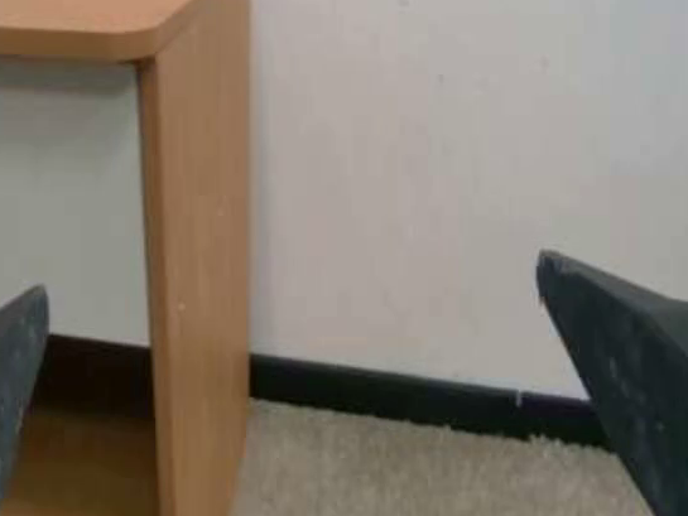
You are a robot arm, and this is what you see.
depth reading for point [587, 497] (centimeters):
82
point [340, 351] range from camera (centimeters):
85
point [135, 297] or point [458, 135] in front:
point [135, 297]
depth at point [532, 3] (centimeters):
69
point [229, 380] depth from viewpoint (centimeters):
65
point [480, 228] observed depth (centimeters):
78
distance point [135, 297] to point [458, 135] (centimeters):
45
